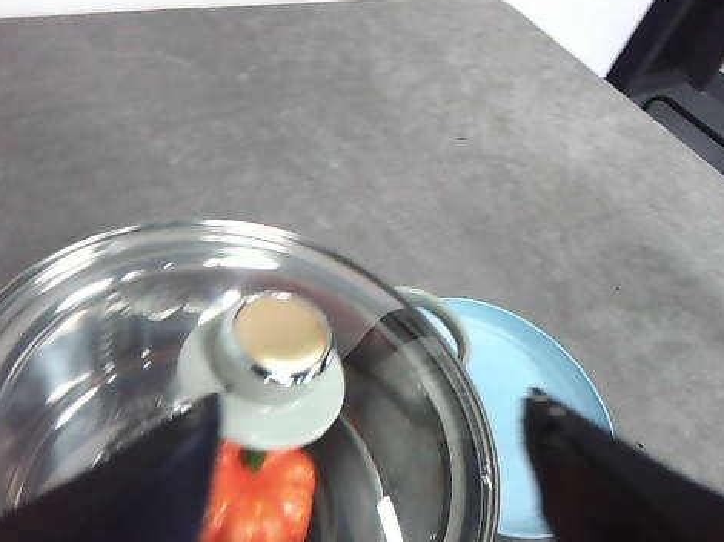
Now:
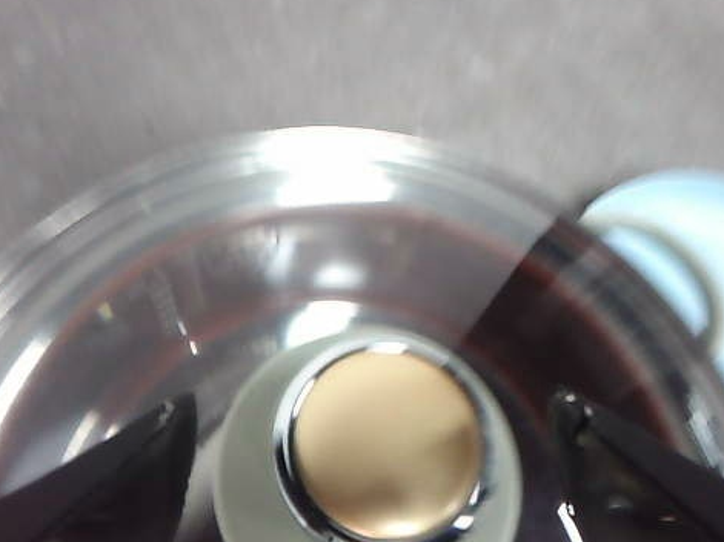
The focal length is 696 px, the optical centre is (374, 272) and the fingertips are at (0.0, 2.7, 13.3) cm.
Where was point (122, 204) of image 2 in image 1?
[103, 244]
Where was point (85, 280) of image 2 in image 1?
[72, 291]
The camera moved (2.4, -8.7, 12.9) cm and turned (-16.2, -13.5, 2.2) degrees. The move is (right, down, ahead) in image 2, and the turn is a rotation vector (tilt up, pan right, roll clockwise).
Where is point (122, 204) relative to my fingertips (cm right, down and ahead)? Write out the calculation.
Match in image 1: (103, 244)
Lens distortion: small
Corrected for the turn = (103, 244) rotated by (16.2, 13.5, -2.2) degrees = (267, 54)
Shift in y = 54 − 204 = -150 px
Pixels from centre = 54 − 272 = -218 px
Depth = (focal length × move down − pixels from centre × move ahead) / shift = (696 × (-8.7) − (-218) × 12.9) / (-150) = (-6055.2 − (-2812.2)) / (-150) = -3243 / (-150) = 21.6 cm
Right of the camera = (x − centre x) × depth / focal length = (122 − 374) × 21.6 / 696 = -7.8 cm
Down from the camera = (y − centre y) × depth / focal length = (204 − 272) × 21.6 / 696 = -2.1 cm
From the fingertips = (right, down, depth) − fingertips = (-7.8, -2.1, 21.6) − (0.0, 2.7, 13.3) = (-7.8, -4.8, 8.3) cm
Would the fingertips close on that exact spot? no
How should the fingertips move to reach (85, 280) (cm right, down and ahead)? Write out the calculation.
Match in image 1: (72, 291)
Lens distortion: small
Corrected for the turn = (72, 291) rotated by (16.2, 13.5, -2.2) degrees = (244, 103)
Shift in y = 103 − 280 = -177 px
Pixels from centre = 103 − 272 = -169 px
Depth = (focal length × move down − pixels from centre × move ahead) / shift = (696 × (-8.7) − (-169) × 12.9) / (-177) = (-6055.2 − (-2180.1)) / (-177) = -3875.1 / (-177) = 21.9 cm
Right of the camera = (x − centre x) × depth / focal length = (85 − 374) × 21.9 / 696 = -9.1 cm
Down from the camera = (y − centre y) × depth / focal length = (280 − 272) × 21.9 / 696 = 0.3 cm
From the fingertips = (right, down, depth) − fingertips = (-9.1, 0.3, 21.9) − (0.0, 2.7, 13.3) = (-9.1, -2.4, 8.6) cm
Would the fingertips close on that exact spot? no
